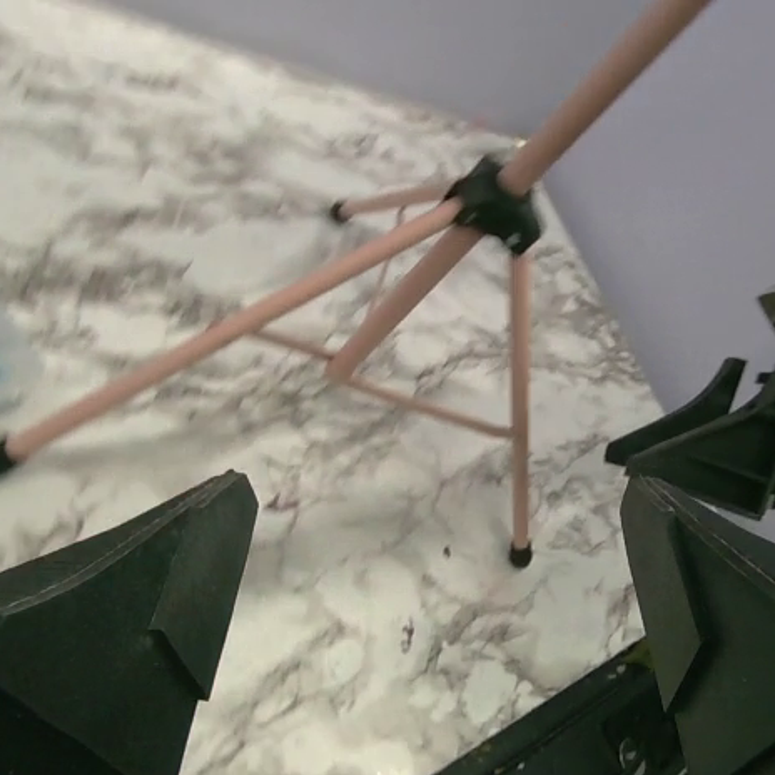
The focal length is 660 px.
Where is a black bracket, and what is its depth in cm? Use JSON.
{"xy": [503, 216], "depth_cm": 36.8}
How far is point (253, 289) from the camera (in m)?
0.551
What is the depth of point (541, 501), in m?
0.646
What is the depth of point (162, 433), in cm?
44.2
